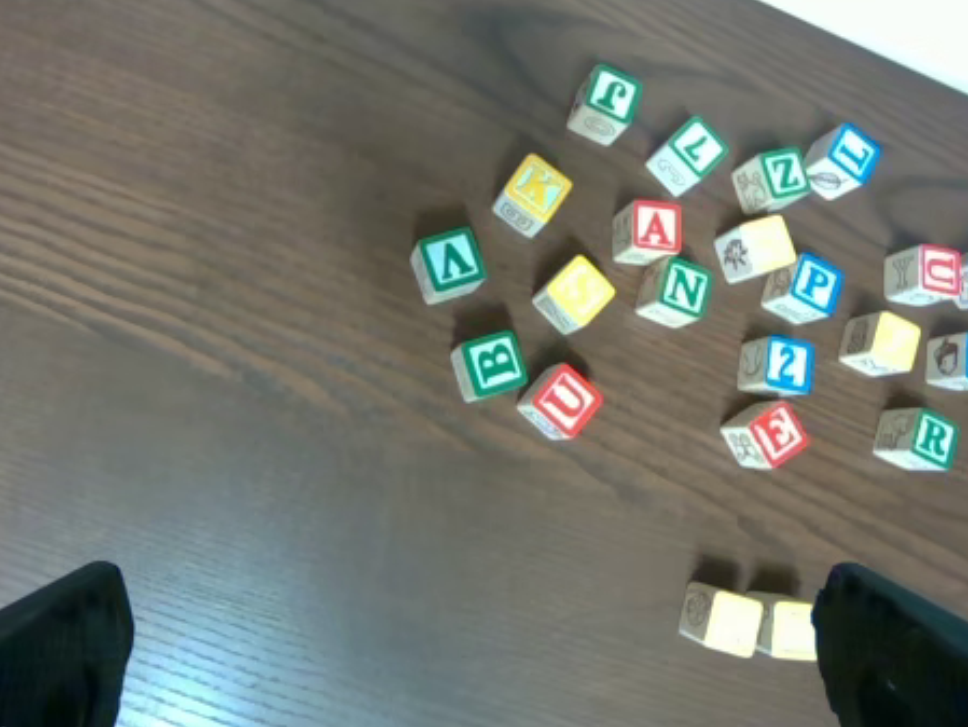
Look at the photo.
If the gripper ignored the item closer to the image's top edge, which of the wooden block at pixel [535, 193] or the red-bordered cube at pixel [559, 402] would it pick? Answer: the red-bordered cube
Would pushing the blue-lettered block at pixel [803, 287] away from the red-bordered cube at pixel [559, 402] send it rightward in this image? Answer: yes
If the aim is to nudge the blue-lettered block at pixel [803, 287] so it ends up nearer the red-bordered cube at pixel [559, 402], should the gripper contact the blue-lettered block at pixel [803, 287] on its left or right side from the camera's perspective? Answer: right
